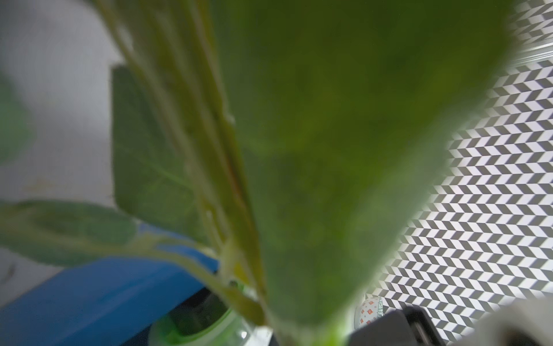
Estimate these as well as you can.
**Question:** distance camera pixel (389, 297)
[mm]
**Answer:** 673

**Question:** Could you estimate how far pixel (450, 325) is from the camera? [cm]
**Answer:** 58.1

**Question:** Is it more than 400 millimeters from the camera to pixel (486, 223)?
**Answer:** Yes.

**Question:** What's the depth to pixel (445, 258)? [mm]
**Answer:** 600

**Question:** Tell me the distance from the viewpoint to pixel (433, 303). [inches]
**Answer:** 23.9

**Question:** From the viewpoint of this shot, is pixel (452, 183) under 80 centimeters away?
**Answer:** Yes.

